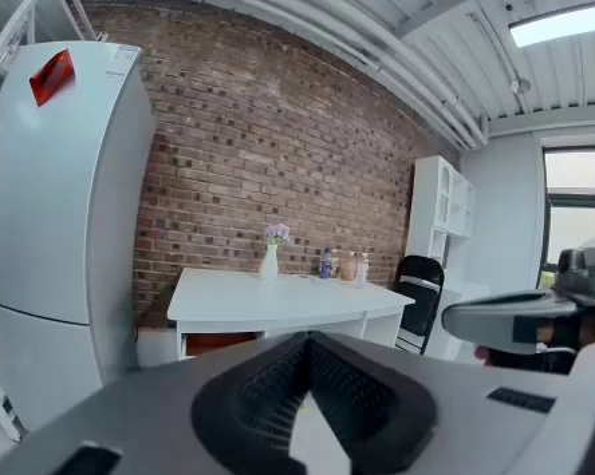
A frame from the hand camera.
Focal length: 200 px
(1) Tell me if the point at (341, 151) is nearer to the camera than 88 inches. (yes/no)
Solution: yes
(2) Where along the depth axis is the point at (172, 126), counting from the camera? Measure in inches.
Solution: around 38.2 inches
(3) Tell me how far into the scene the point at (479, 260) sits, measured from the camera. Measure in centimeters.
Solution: around 191.4 centimeters
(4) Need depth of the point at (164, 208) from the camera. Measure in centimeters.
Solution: around 100.8 centimeters
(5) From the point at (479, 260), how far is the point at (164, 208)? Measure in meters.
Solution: around 3.083 meters
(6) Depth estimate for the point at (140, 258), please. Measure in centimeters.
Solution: around 97.4 centimeters
